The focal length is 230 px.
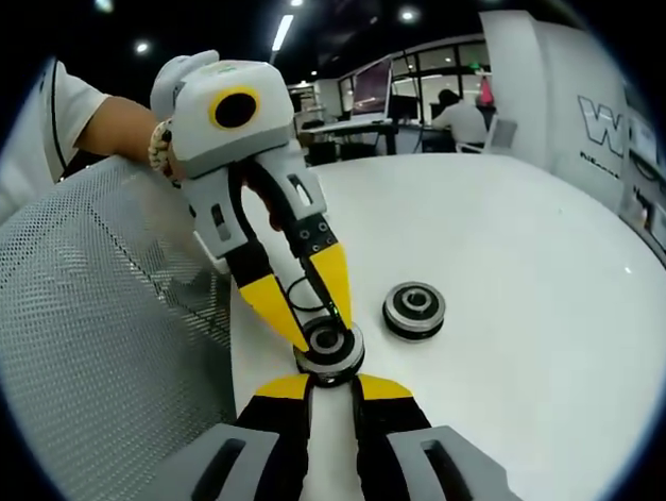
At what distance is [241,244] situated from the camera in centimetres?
11.5

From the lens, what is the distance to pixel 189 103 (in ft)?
0.260

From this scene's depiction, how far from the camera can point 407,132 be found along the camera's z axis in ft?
5.586

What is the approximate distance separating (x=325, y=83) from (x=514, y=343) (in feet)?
17.920

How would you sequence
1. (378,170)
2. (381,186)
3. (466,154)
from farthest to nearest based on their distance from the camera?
(466,154), (378,170), (381,186)

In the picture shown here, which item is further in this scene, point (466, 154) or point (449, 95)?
point (449, 95)

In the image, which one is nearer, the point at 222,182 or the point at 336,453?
the point at 336,453

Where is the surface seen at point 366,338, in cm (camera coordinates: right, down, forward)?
(2.3, 6.0, 14.3)

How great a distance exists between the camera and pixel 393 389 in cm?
8.2

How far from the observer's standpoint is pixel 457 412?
9.0cm

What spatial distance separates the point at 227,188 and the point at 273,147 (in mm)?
41

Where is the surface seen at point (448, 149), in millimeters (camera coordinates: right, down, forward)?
(1017, -905, 1656)

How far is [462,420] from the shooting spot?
0.276 feet

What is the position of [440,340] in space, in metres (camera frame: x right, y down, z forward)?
(0.074, 0.061, 0.132)

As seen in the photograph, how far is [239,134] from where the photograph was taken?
107mm

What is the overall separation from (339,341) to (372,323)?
0.041m

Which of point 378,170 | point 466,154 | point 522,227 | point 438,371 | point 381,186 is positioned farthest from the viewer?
point 466,154

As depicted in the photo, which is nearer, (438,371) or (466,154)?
(438,371)

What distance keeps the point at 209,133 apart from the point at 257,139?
3.1 cm

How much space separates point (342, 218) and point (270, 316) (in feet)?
0.656

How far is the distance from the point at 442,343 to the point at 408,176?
0.375 meters

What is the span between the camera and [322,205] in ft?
0.432

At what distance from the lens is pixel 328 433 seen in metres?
0.093
